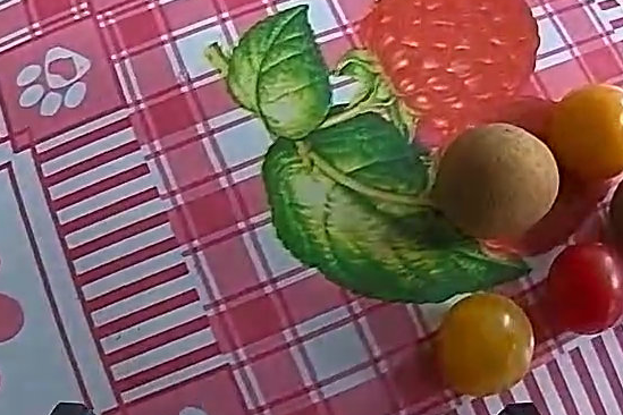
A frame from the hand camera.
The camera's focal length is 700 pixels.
the round tan fruit at (499, 176) grip opening: 2.6 centimetres
the round tan fruit at (499, 176) camera range: 13.9 centimetres
estimated depth of the red cherry tomato at (587, 282): 14.0 centimetres
